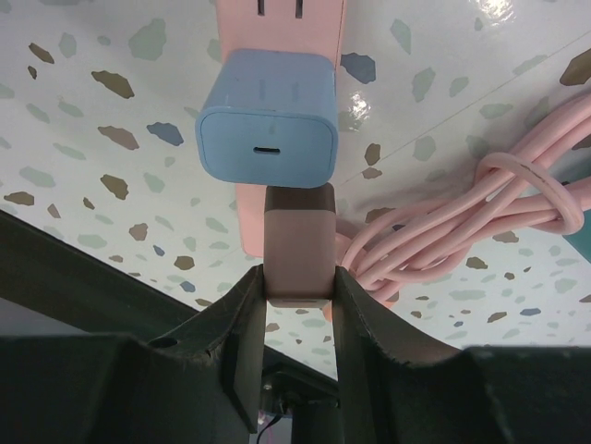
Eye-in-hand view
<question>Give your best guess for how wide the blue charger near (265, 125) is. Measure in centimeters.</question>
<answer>Just about 3.9 cm.</answer>
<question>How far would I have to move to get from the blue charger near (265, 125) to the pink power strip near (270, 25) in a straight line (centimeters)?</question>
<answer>Best guess: 4.4 cm.</answer>
